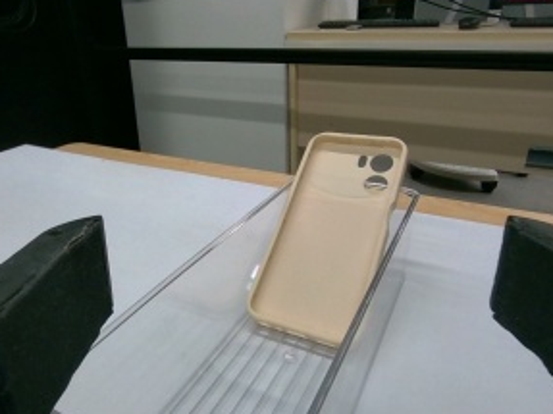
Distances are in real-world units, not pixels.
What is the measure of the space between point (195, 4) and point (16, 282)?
167.4 cm

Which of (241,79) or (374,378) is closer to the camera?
(374,378)

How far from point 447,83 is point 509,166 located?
33.0 cm

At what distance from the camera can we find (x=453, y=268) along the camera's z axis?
351mm

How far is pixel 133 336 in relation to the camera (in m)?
0.230

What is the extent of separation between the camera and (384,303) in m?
0.310

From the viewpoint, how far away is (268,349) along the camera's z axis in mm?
269

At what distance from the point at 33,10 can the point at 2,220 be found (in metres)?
1.313

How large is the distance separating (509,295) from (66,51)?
1.760 metres

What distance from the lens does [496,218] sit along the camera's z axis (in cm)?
46.9

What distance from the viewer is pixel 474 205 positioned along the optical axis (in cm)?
50.4

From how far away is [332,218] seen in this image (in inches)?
12.39

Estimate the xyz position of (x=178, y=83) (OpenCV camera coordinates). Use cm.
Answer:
(-41.6, -52.2, 175.2)

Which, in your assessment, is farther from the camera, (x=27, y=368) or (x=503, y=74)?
(x=503, y=74)

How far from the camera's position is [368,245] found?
0.296 meters

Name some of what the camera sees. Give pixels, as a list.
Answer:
- clear tray (178, 276)

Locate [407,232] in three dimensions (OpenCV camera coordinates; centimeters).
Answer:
(12.6, 2.4, 40.8)

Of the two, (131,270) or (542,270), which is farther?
(131,270)
